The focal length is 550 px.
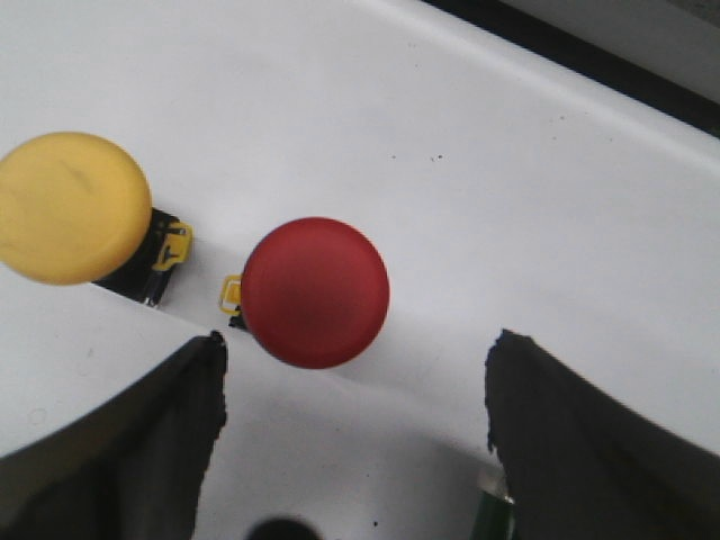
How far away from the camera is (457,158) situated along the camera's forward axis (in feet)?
0.78

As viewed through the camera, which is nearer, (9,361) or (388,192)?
(9,361)

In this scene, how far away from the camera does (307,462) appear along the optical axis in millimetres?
204

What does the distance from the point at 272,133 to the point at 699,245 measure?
0.20 metres

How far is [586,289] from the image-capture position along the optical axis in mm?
237

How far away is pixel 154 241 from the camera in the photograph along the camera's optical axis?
173 mm

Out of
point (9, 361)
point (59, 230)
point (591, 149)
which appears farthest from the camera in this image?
point (591, 149)

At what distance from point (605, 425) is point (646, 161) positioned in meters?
0.21

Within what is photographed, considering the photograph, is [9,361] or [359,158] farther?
[359,158]

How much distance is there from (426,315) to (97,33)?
17.3 cm

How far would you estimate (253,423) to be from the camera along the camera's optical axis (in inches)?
7.99

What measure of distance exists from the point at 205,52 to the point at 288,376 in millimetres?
135

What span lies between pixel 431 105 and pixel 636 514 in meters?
0.20

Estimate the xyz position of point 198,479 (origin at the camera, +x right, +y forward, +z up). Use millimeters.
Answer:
(-28, 97, -40)

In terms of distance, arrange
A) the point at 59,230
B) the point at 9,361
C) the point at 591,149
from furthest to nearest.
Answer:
1. the point at 591,149
2. the point at 9,361
3. the point at 59,230

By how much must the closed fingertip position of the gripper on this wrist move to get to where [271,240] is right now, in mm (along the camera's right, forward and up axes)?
(-23, 27, 35)

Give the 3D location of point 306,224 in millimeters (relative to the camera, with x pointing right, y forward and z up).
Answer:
(-14, 145, 6)

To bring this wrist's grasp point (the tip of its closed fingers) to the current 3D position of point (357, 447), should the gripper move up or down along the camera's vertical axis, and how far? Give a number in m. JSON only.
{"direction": "down", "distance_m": 0.042}

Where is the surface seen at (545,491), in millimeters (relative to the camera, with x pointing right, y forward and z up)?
(30, 91, -40)

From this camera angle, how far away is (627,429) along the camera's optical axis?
77 millimetres

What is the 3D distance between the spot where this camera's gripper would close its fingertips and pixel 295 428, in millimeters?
98

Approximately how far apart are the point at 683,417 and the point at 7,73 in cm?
30.2

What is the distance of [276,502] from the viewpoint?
199 millimetres

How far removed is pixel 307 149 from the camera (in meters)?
0.23

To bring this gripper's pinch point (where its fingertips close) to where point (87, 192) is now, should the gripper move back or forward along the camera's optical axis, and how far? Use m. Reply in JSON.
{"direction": "forward", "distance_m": 0.019}

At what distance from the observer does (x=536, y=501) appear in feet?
0.31
